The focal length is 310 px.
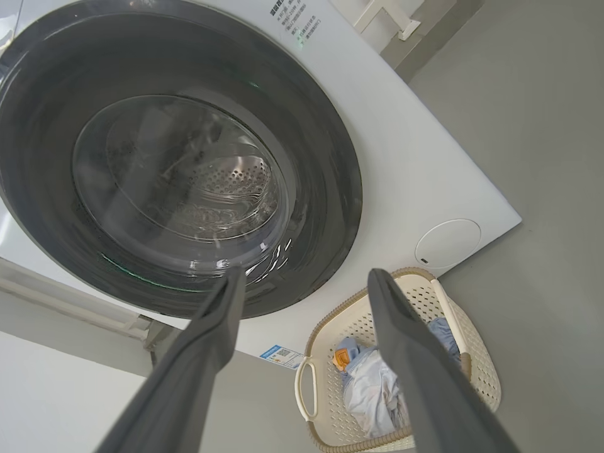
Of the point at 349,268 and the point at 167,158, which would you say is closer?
the point at 167,158

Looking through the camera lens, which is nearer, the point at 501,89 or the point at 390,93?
the point at 390,93

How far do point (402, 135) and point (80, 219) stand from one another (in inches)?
17.89

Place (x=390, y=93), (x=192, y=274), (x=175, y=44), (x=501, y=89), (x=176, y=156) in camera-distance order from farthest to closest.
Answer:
(x=501, y=89), (x=192, y=274), (x=176, y=156), (x=390, y=93), (x=175, y=44)

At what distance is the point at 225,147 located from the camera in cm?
42.1

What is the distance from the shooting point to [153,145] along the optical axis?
0.415m

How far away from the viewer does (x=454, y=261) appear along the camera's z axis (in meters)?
0.522

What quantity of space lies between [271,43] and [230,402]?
93.9 centimetres

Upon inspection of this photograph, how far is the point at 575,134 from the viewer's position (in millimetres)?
490

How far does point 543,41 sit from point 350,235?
64.1 centimetres

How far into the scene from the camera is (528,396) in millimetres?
378

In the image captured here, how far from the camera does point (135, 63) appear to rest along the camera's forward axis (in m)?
0.308

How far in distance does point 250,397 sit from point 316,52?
0.838 meters

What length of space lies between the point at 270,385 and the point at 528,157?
0.759 meters

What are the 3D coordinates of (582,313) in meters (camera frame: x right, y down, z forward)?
(0.347, 0.107, 0.376)

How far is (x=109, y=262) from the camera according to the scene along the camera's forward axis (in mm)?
474

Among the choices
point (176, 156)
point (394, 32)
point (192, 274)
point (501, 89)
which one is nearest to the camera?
point (176, 156)

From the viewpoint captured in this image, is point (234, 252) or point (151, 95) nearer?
point (151, 95)

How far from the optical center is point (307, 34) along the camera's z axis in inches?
12.51

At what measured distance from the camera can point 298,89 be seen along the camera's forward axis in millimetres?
318

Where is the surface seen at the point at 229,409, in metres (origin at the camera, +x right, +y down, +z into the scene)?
(-0.207, 0.530, 0.886)

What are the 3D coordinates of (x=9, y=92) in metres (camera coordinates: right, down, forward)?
(-0.304, -0.140, 0.302)

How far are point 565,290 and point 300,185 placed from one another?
374mm
